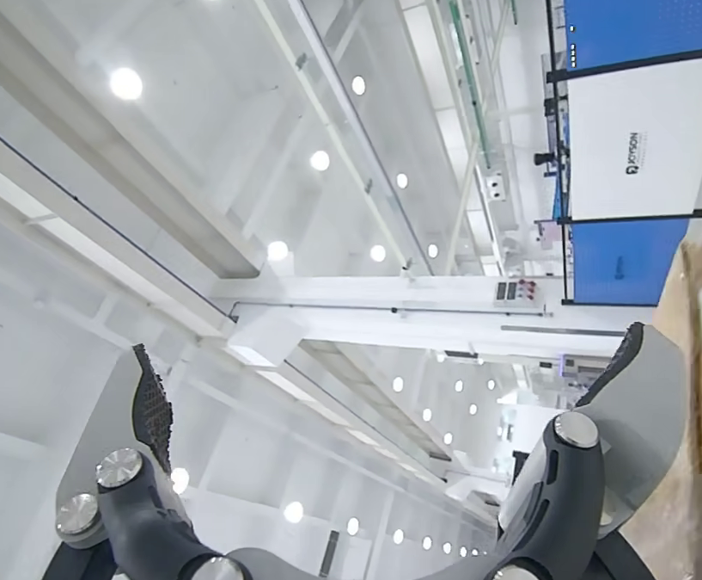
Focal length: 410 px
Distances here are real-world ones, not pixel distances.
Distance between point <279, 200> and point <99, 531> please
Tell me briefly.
~16.6 feet
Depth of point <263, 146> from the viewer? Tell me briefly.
Point <263, 146> sits about 15.3 feet away.
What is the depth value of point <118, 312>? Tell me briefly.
Looks like 12.2 feet.
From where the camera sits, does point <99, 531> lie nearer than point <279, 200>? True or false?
true
